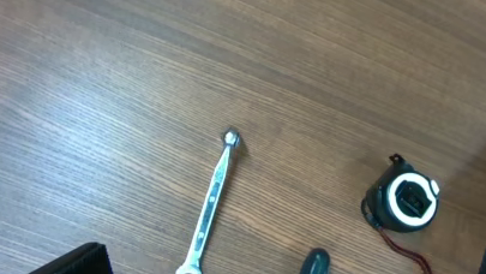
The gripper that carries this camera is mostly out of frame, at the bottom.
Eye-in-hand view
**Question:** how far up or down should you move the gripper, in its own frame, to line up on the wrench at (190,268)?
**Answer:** 16.3 cm down

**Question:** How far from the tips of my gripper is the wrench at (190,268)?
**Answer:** roughly 23.7 cm

